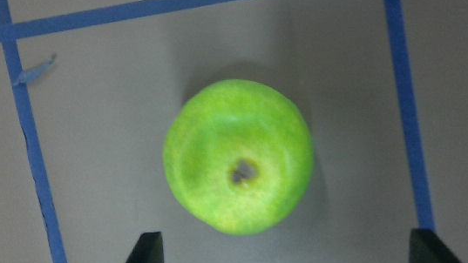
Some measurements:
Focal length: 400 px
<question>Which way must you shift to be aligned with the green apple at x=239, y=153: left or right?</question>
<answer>Left</answer>
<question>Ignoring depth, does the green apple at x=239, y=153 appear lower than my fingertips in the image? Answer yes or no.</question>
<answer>No</answer>
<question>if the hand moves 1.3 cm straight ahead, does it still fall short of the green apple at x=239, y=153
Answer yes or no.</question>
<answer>Yes</answer>
